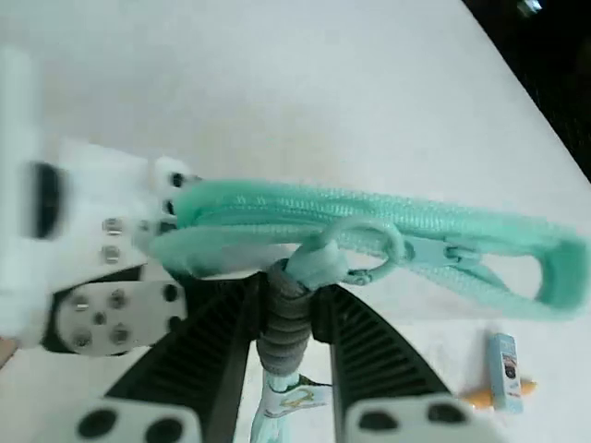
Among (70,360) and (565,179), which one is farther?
(565,179)

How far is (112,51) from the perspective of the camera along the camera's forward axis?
33.9cm

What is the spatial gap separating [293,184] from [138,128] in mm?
129

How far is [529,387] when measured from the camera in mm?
345

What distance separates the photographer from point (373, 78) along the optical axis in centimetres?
40.4

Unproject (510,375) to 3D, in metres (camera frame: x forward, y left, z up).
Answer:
(0.327, -0.161, -0.120)

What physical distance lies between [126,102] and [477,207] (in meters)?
0.321

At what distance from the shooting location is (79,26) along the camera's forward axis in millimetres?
337

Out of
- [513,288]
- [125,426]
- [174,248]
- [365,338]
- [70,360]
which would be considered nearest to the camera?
[125,426]

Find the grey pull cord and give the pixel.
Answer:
(284, 337)

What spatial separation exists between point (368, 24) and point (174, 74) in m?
0.202

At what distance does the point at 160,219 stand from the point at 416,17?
0.404 m

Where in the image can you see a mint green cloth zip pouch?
(369, 226)

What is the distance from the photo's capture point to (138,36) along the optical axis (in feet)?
1.145

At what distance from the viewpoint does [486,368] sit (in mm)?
348

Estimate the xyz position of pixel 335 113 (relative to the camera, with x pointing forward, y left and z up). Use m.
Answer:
(0.381, -0.028, 0.099)

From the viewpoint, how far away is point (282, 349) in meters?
0.133

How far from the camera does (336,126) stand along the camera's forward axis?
377mm

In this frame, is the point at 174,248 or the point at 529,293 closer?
the point at 174,248
